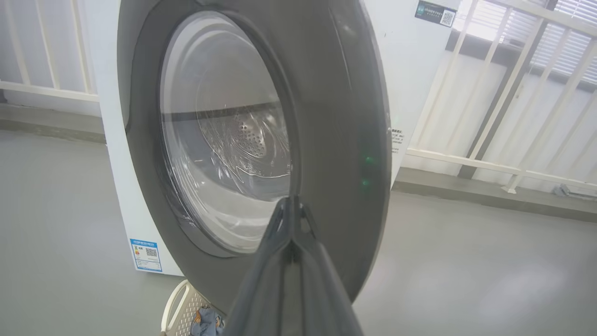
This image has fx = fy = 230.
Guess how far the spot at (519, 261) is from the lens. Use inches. 32.8
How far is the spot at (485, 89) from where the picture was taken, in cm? 112.8
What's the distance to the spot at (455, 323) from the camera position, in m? 0.583
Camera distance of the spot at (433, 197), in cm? 120.9
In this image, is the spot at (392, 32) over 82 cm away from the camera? Nope.
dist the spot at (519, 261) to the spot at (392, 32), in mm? 1023
